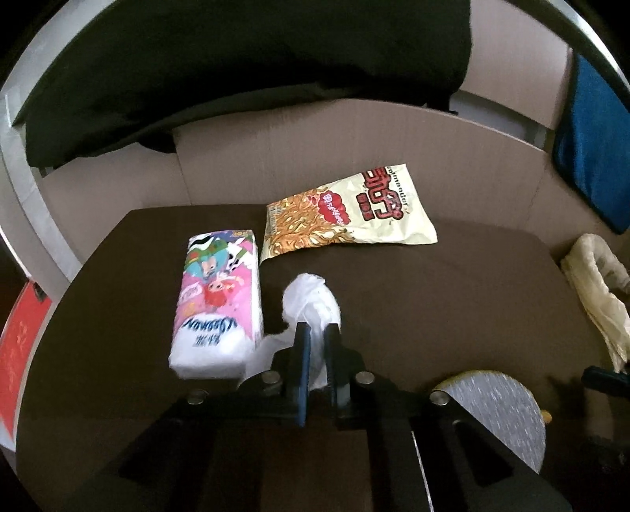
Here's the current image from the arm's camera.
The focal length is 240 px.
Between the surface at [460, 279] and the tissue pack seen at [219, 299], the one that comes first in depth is the tissue pack seen at [219, 299].
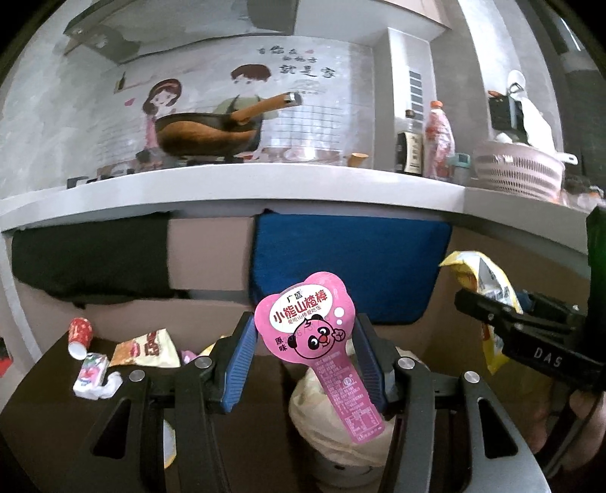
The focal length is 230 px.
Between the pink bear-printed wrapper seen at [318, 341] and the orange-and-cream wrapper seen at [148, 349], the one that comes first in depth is the pink bear-printed wrapper.
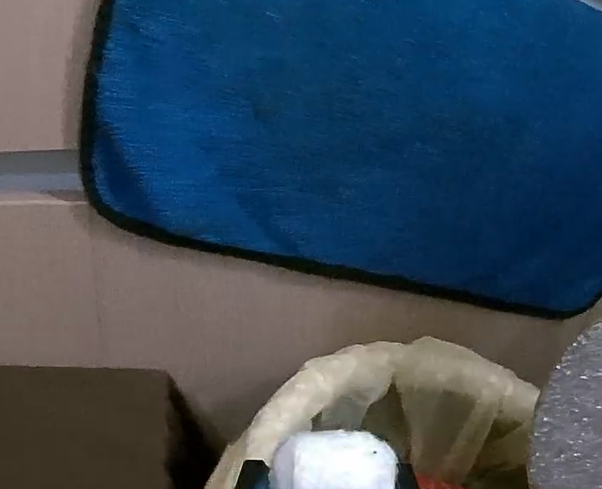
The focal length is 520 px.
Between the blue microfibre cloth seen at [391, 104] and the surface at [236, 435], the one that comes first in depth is the blue microfibre cloth seen at [391, 104].
